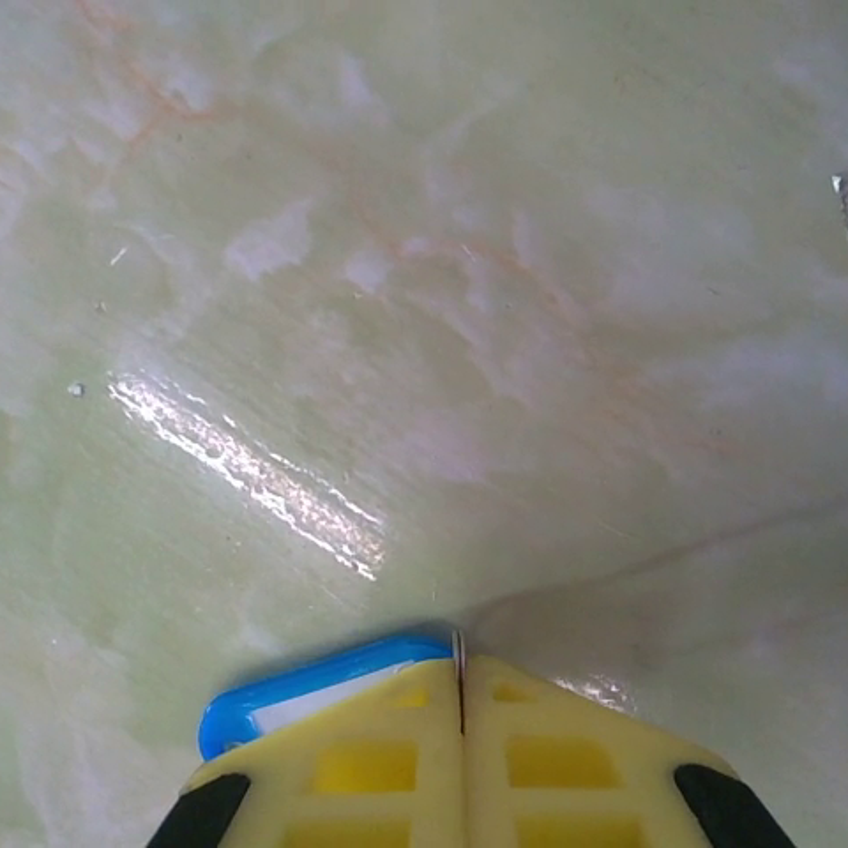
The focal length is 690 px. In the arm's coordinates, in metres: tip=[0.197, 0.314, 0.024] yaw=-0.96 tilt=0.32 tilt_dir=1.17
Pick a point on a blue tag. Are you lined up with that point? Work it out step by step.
Blue tag: pixel (302, 693)
Spot straight below the gripper: (474, 648)
Error right in the picture ≈ -0.027 m
Error up in the picture ≈ -0.008 m
Picture right, in the arm's axes = (cos(yaw), sin(yaw)) = (cos(-0.96), sin(-0.96)) = (0.574, -0.819)
Picture up, in the arm's axes = (-sin(yaw), cos(yaw)) = (0.819, 0.574)
Move = error right · picture right + error up · picture up = -0.027 · (0.574, -0.819) + (-0.008) · (0.819, 0.574) = (-0.022, 0.018) m
Target = tip + move = (0.197, 0.314) + (-0.022, 0.018) = (0.175, 0.332) m
Distance to move = √((-0.022)² + 0.018²) = 0.028 m
Lined up (within 0.02 m)? 0.028 ≥ 0.02, so no
